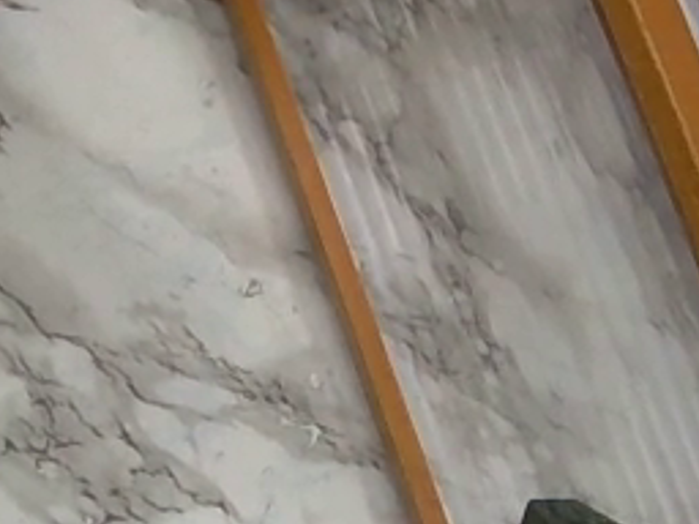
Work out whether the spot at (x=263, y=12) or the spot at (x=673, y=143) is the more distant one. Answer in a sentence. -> Depth comparison of the spot at (x=263, y=12) and the spot at (x=673, y=143): the farther is the spot at (x=263, y=12).
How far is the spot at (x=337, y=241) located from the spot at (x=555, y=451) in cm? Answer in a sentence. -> In the real scene, the spot at (x=337, y=241) and the spot at (x=555, y=451) are separated by 12.4 centimeters, point to point.
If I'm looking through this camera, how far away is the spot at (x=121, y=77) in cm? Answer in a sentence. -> The spot at (x=121, y=77) is at a depth of 40.6 centimeters.
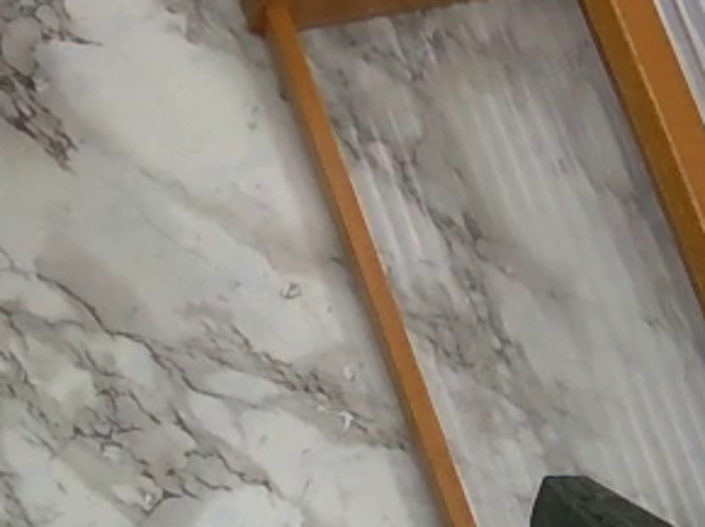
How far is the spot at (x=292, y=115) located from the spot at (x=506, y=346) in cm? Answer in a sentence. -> In the real scene, the spot at (x=292, y=115) and the spot at (x=506, y=346) are separated by 13.8 centimeters, point to point.
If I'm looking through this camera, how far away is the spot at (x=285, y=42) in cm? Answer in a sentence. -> The spot at (x=285, y=42) is at a depth of 40.7 centimeters.
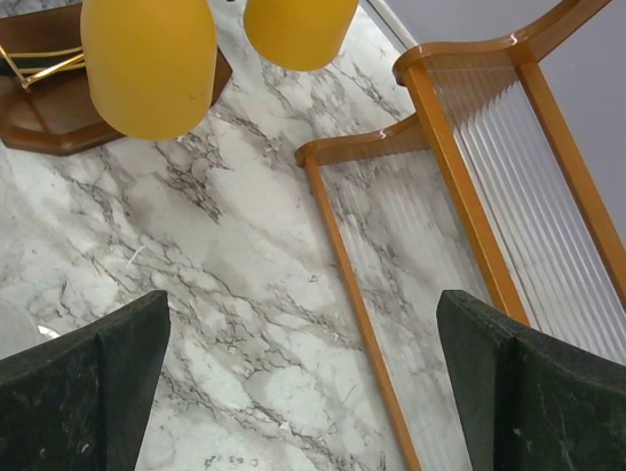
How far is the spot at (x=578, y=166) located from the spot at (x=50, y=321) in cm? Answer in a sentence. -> In the real scene, the spot at (x=578, y=166) and the spot at (x=50, y=321) are separated by 44.2 centimeters, point to point.
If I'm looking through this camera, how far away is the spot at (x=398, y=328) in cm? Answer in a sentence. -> The spot at (x=398, y=328) is at a depth of 44.4 centimeters.
